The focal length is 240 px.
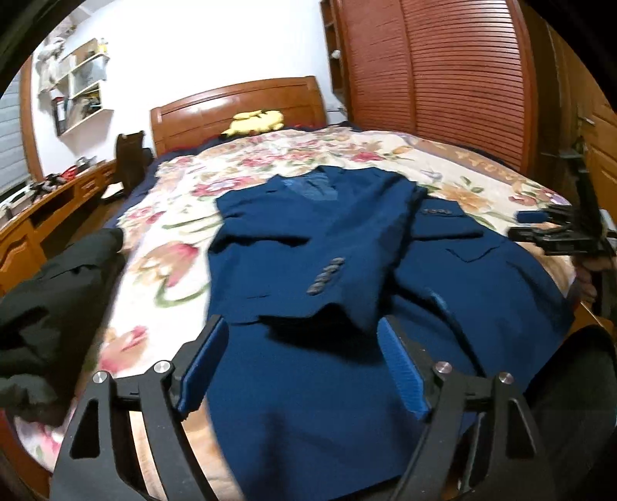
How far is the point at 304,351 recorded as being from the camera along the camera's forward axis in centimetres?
18.6

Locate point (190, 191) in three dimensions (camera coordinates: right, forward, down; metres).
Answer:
(-0.353, 0.669, -0.209)

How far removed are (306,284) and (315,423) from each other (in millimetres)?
118

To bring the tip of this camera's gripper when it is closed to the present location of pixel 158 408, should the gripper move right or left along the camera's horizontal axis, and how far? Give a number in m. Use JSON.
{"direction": "left", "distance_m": 0.041}

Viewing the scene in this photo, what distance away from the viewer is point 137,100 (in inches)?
48.42

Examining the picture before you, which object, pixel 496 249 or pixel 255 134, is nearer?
pixel 496 249

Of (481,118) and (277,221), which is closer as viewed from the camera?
(277,221)

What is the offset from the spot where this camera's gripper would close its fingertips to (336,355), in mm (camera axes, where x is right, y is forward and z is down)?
(27, 46, 43)

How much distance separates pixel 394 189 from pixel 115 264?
531mm

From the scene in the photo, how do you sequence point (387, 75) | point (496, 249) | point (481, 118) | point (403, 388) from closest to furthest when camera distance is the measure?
point (403, 388)
point (496, 249)
point (481, 118)
point (387, 75)

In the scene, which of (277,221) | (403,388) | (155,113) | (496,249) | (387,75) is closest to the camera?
(403,388)

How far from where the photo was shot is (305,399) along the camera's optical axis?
0.490 ft

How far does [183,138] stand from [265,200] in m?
1.540

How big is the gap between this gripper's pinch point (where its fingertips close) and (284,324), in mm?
62

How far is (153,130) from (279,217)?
5.735 ft

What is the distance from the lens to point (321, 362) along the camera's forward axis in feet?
0.573

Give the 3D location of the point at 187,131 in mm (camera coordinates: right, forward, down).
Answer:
(-870, 1460, -954)

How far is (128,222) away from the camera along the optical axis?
59.0 cm

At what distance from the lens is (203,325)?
23.7 centimetres

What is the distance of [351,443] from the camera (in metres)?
0.116

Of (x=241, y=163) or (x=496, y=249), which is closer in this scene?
(x=496, y=249)

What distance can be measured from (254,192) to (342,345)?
1.516ft

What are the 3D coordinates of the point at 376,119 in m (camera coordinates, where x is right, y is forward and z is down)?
(0.473, 1.291, -0.892)

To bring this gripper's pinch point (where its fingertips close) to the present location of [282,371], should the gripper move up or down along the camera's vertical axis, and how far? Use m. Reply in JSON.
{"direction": "down", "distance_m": 0.054}

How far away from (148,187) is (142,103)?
108.4 cm

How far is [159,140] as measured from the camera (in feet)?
4.647

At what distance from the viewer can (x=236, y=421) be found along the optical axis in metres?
0.137
